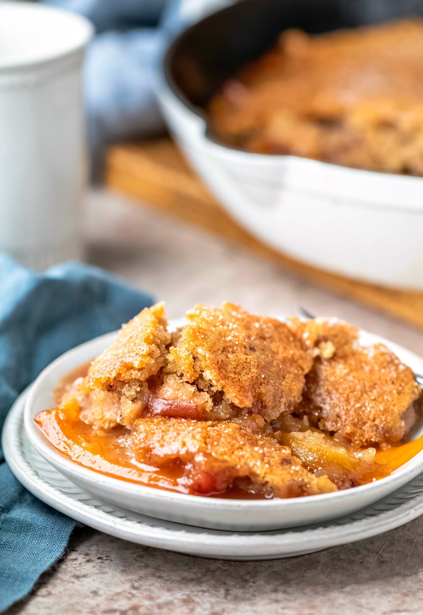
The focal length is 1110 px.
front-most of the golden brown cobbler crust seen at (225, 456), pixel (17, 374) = the golden brown cobbler crust seen at (225, 456)
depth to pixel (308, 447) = 0.40 meters
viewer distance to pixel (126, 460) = 0.39 meters
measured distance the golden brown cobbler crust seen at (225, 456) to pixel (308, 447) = 0.04 meters
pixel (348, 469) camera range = 0.39 meters
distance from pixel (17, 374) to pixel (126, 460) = 0.13 meters
